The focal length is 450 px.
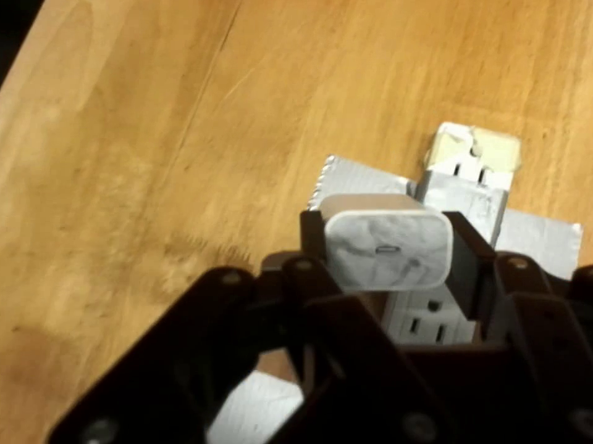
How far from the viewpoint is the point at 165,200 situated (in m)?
0.298

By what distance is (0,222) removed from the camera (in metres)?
0.318

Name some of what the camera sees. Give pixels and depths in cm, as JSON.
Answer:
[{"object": "white charging adapter", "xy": [386, 253], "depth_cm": 14.9}, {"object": "strip", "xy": [468, 192], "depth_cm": 23.9}]

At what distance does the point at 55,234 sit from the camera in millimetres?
307

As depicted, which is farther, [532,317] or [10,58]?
[10,58]

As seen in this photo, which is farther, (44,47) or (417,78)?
(44,47)

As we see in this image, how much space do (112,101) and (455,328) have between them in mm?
274

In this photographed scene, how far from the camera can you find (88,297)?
291 mm

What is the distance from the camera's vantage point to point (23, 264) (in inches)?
12.02

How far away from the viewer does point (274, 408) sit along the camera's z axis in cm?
25.3

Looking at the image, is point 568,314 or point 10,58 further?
point 10,58

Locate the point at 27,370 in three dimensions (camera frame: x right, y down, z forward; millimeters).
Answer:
(-167, 93, 286)

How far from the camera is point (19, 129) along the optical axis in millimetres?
337

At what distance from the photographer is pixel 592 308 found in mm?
113

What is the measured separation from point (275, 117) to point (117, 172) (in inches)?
4.48

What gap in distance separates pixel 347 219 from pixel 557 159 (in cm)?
18.4

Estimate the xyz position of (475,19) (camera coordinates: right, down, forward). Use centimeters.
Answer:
(11.6, -13.1, 29.0)

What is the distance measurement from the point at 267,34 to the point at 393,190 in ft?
0.469
